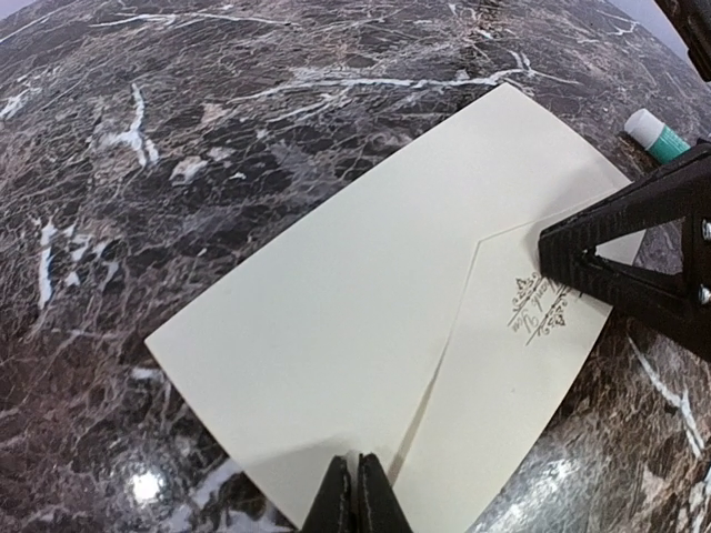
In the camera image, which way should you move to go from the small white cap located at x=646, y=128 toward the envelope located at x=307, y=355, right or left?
Left
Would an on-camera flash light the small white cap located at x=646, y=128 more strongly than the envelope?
No
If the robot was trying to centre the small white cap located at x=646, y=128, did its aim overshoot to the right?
No
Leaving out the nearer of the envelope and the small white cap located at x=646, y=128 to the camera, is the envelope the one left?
No
